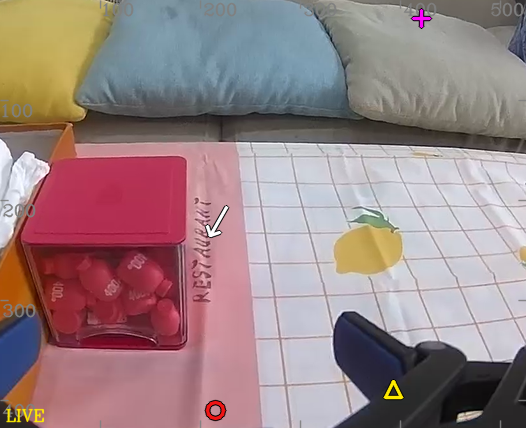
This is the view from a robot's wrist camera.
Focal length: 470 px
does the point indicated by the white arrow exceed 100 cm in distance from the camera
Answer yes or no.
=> No
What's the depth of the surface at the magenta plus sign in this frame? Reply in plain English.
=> 91.4 cm or so.
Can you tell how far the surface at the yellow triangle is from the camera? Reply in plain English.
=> I'd say 7.8 cm.
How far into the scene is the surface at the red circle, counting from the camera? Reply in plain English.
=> About 34.4 cm.
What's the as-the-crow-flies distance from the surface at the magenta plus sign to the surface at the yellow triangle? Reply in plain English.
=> roughly 99.6 cm
